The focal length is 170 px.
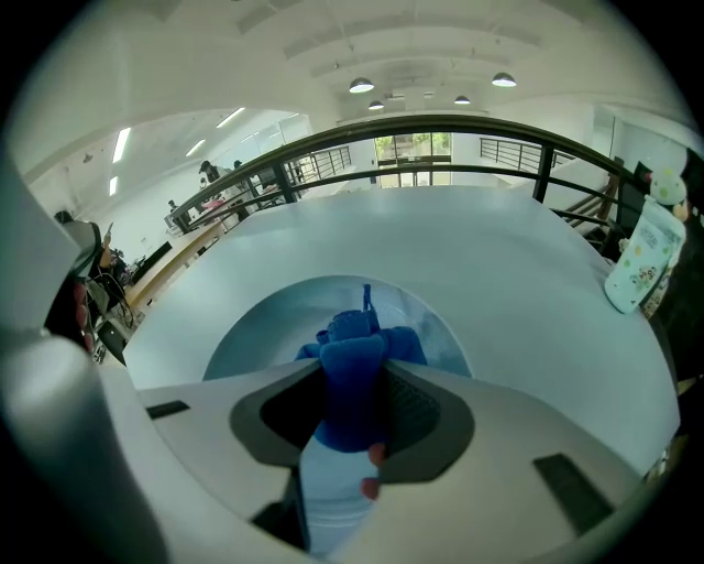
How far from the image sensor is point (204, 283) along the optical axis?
13.37 inches

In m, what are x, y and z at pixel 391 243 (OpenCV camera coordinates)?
(0.073, -0.055, 0.301)

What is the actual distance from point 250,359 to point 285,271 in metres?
0.17

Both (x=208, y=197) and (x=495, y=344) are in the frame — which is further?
(x=208, y=197)

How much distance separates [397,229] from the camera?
1.098 feet

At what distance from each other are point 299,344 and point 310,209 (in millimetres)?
506

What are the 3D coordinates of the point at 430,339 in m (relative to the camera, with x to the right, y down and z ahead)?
(0.077, 0.065, 0.145)

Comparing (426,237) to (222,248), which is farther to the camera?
(222,248)

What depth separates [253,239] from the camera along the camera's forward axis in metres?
0.47

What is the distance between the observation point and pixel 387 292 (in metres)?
0.18

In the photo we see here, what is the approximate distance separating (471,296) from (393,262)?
0.12 metres

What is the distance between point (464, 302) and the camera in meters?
0.18

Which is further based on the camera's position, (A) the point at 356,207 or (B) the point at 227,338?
(A) the point at 356,207

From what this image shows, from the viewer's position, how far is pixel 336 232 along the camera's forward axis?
0.38 m

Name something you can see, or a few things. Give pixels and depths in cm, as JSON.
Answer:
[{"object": "bunched blue cloth", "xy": [352, 369], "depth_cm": 8.5}]

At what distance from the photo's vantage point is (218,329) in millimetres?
218

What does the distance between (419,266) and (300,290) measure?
0.581 feet

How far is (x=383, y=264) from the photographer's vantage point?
0.854 feet
